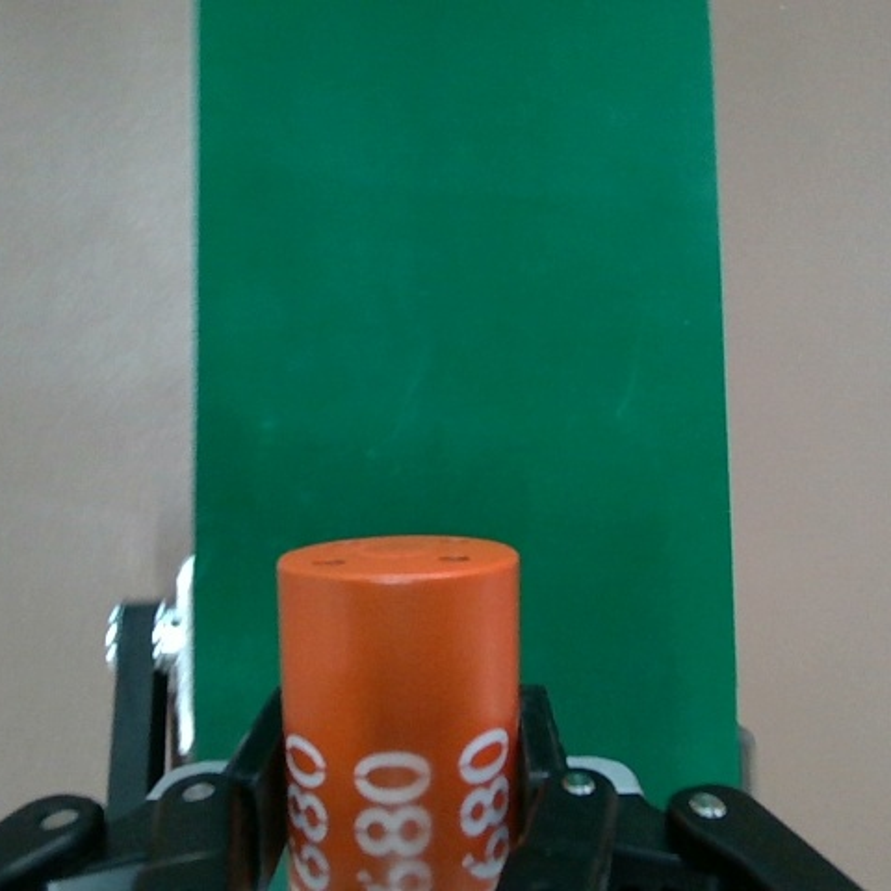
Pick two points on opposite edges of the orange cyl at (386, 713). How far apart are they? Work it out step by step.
Real size ~ 4.0 cm
Endpoints: (284, 713), (516, 713)
Size in pixels = 516 - 284 = 232 px
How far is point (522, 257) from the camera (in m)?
0.20
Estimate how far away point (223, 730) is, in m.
0.18
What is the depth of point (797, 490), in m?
0.29
